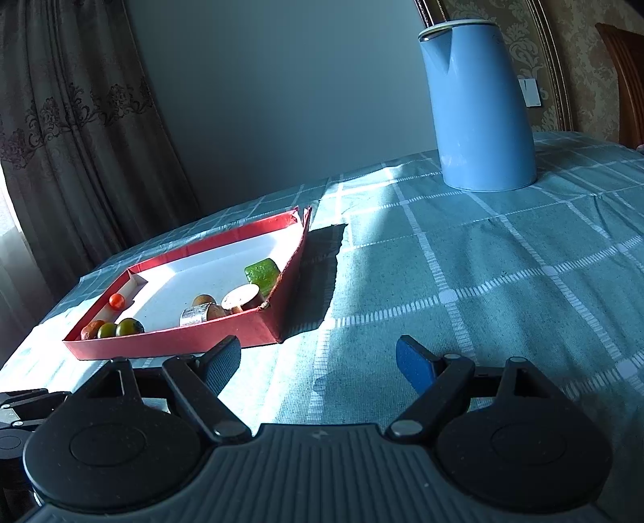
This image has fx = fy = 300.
Compared with pixel [265, 280], is pixel [533, 143] closer to the camera? Reply YES or NO. -> NO
Compared with pixel [373, 355], is pixel [141, 101] closer to the camera? Reply YES or NO. -> NO
Compared with pixel [372, 414], is pixel [234, 145] closer to the camera? Reply YES or NO. -> NO
Give me the depth of pixel [319, 303]. -> It's roughly 9.9 in from the lens.
